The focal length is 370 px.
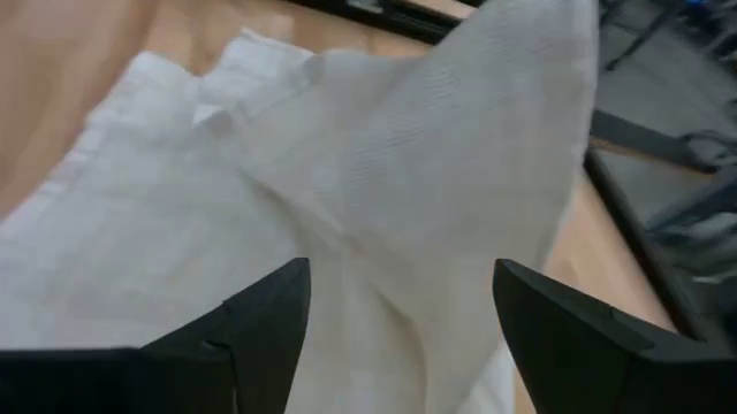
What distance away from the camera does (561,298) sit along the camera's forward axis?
79 mm

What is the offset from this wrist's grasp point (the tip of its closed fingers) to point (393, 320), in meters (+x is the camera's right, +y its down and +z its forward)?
(0.006, 0.063, 0.167)

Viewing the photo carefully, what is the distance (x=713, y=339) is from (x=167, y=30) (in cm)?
62.4

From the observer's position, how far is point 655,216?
6.646ft

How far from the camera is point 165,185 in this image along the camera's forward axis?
0.879 feet

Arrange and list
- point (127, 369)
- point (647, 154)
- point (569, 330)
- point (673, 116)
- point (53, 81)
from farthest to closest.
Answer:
point (673, 116), point (647, 154), point (53, 81), point (569, 330), point (127, 369)

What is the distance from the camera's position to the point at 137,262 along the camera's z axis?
232 millimetres

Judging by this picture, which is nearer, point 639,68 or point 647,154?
point 647,154

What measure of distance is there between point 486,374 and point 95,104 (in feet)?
1.191

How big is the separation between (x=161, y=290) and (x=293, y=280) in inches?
7.18

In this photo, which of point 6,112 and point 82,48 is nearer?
point 6,112

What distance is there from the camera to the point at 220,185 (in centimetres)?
28.5

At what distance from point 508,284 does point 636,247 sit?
437 mm

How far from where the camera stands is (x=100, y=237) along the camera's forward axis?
0.763ft

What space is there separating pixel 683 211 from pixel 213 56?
2378 mm

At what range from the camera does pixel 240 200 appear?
11.19 inches

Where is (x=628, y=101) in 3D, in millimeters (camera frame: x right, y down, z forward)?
(2058, -873, 2963)

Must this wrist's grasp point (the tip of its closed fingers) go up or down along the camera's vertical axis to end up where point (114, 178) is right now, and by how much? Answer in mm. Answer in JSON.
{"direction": "up", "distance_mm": 41}

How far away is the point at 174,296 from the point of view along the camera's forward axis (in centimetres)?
23.0

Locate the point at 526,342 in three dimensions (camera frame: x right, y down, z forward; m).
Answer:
(0.037, 0.031, 0.088)

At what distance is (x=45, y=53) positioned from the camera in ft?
0.965

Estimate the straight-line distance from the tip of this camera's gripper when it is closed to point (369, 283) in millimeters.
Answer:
178

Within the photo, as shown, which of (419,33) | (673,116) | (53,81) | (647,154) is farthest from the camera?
(673,116)

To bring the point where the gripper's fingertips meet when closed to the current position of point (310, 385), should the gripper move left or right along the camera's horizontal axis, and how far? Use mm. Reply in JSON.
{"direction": "left", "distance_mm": 48}

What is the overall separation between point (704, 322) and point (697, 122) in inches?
153.70

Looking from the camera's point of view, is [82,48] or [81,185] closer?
[81,185]

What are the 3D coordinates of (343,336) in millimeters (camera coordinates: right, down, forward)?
(-19, 86, 255)
